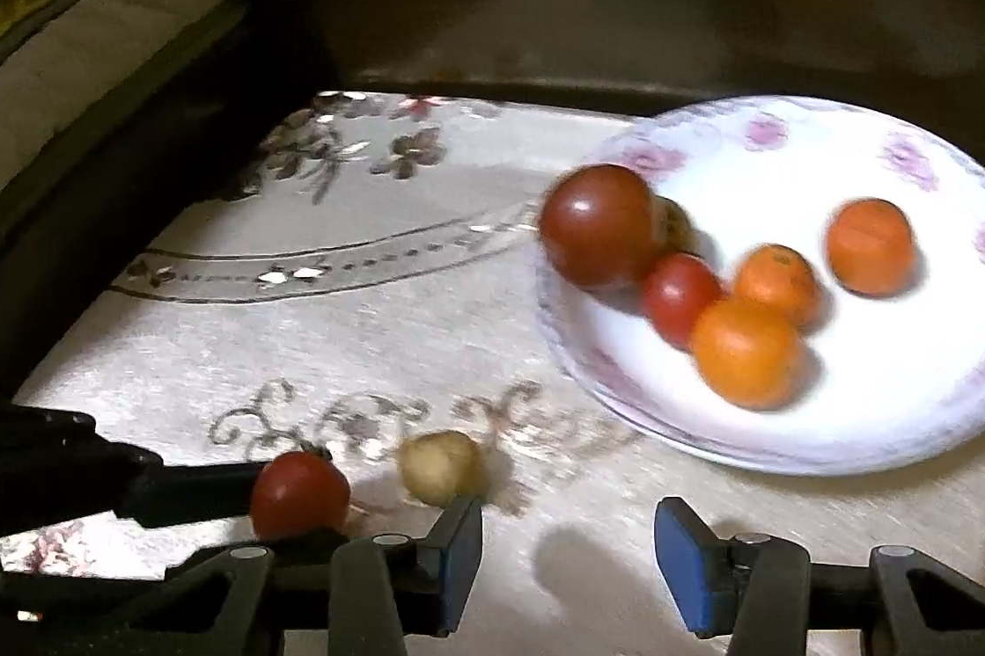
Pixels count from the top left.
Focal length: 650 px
1. Which way should I slide the picture under the crop box to centre the small red tomato @ 680,287, right or left?
(A) right
(B) left
B
2. Turning the camera which way, left or right, would fail to move the white floral plate @ 920,370 toward the centre of the frame?
(A) left
(B) right
A
